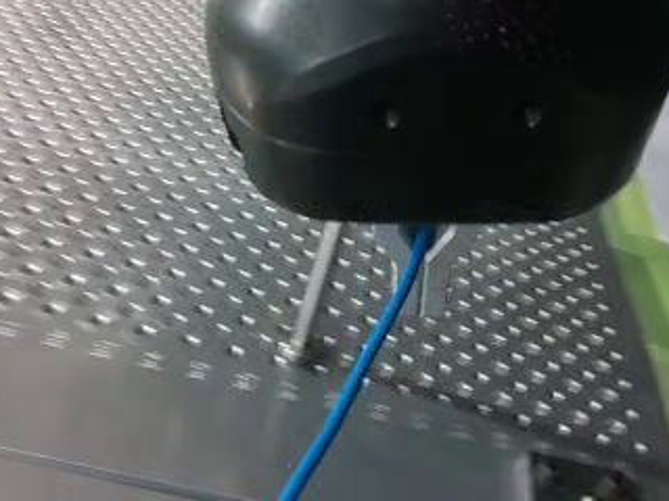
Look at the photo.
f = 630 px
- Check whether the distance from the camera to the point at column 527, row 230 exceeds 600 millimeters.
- nope
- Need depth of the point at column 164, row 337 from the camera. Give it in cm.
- 28.7 centimeters
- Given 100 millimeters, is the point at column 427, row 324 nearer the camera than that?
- nope
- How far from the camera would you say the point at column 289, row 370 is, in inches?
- 11.3 inches
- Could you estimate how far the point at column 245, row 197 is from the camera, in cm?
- 38.1 centimeters
